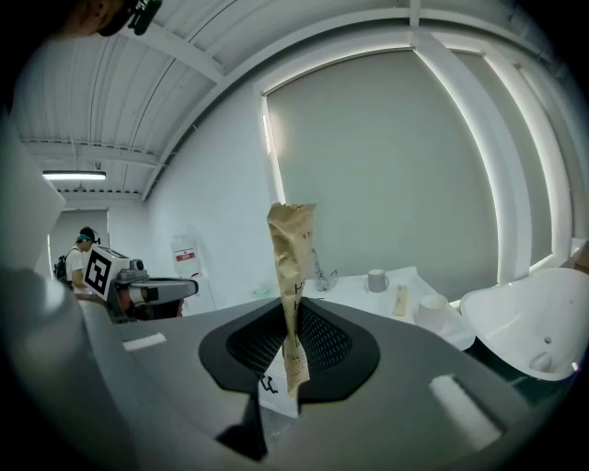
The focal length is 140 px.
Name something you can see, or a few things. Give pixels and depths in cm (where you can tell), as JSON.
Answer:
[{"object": "white cup", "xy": [431, 313]}, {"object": "brown paper wrapper", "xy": [291, 275], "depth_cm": 9.2}, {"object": "grey mug", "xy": [377, 280], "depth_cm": 56.9}]

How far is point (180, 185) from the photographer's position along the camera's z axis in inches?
57.89

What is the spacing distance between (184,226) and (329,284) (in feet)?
5.68

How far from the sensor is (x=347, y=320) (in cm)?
7.2

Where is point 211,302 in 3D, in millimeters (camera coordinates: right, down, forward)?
(-898, 747, 1253)

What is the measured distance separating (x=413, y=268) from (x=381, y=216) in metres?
0.34

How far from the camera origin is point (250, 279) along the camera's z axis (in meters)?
1.01

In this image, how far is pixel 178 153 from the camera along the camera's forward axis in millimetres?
1545

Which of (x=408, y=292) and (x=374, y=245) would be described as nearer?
(x=408, y=292)

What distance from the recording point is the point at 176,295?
17.0 cm

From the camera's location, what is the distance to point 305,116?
0.90m

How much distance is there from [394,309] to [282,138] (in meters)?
1.28

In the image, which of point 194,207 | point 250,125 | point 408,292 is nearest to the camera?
point 408,292

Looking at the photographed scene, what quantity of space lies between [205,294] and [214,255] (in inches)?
18.43

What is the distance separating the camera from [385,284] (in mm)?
567

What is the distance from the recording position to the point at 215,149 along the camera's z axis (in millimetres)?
1153

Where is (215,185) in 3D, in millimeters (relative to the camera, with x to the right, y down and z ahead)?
(-739, -432, 1148)

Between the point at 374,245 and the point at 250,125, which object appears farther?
the point at 250,125
